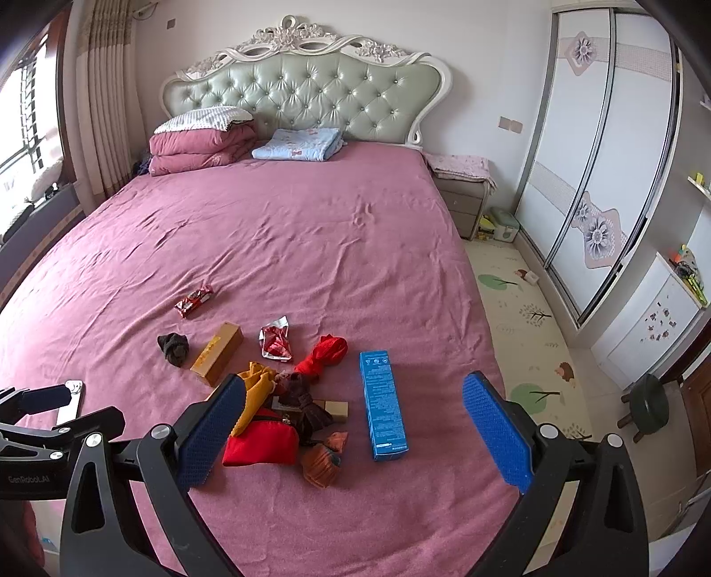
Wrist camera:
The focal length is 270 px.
<question>What distance is the surface at column 294, row 320 from the camera at? In cm, please. Leave out the unit.</question>
<answer>54</answer>
<question>Check which of the long blue cardboard box at column 383, row 404 and the surface at column 229, row 117 is farther from the camera.</question>
<answer>surface at column 229, row 117</answer>
<question>Report the depth value at the surface at column 486, row 173. In cm, please. Leave out the unit.</question>
<answer>155</answer>
<question>What is the direct line distance between the surface at column 387, row 137 and the long blue cardboard box at column 383, row 404? In cm, please. Leave out the unit.</question>
<answer>171</answer>
<question>In this picture, how far from the camera is the surface at column 532, row 226? In cm, please. Leave out the unit.</question>
<answer>163</answer>
<question>Does the surface at column 387, row 137 lie beyond 300 centimetres of the camera? Reply YES or NO.</question>
<answer>NO.</answer>
<question>Which has the larger depth value, the surface at column 424, row 416 or the surface at column 478, row 282?</question>
<answer>surface at column 478, row 282</answer>
